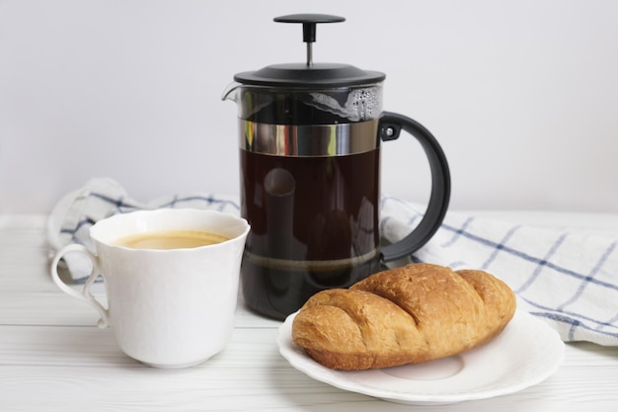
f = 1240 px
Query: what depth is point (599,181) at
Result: Approximately 43.6 inches.
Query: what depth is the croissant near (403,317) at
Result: Approximately 29.1 inches.
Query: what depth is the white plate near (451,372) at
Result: Approximately 29.6 inches.
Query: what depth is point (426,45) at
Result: Approximately 41.8 inches.
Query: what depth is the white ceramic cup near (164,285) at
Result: Approximately 29.0 inches.
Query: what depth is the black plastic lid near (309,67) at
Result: Approximately 31.7 inches.
